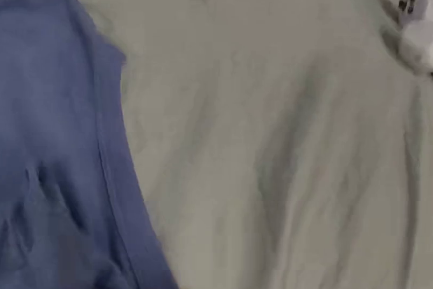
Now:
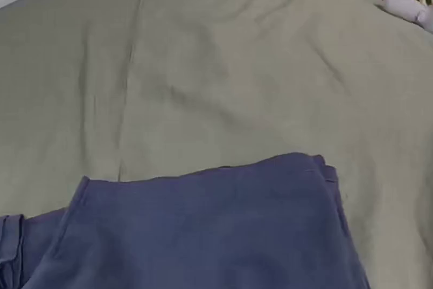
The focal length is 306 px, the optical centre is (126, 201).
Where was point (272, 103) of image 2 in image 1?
[113, 25]
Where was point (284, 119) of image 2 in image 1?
[119, 42]
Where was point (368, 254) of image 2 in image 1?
[181, 194]
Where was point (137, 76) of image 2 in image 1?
out of view
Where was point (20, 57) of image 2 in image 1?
out of view
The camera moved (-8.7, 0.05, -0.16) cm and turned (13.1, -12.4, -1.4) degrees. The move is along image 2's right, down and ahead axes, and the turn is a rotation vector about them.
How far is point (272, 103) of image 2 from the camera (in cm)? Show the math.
Same point in image 1: (113, 25)
Lens distortion: too large to triangulate
Depth ≈ 24.4 cm
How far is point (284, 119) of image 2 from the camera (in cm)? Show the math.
Same point in image 1: (119, 42)
Lens distortion: too large to triangulate
Depth ≈ 23.0 cm
